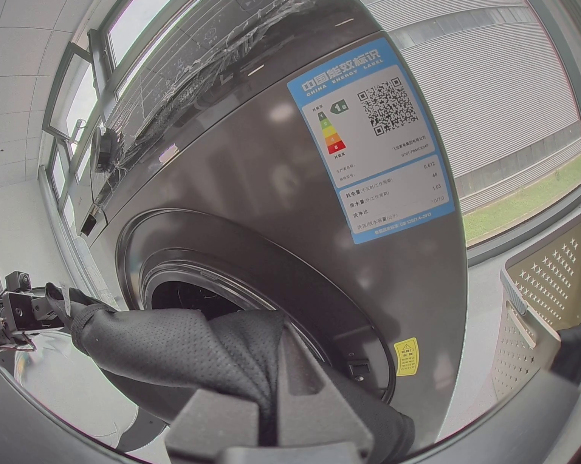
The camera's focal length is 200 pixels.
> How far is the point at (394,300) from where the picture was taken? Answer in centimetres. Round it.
13 centimetres.
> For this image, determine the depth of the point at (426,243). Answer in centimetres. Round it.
11 centimetres.
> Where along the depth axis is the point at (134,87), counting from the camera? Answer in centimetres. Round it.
13 centimetres.
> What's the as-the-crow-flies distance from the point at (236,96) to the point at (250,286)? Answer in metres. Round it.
0.16 metres.
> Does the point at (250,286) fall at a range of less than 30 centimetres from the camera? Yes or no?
Yes.
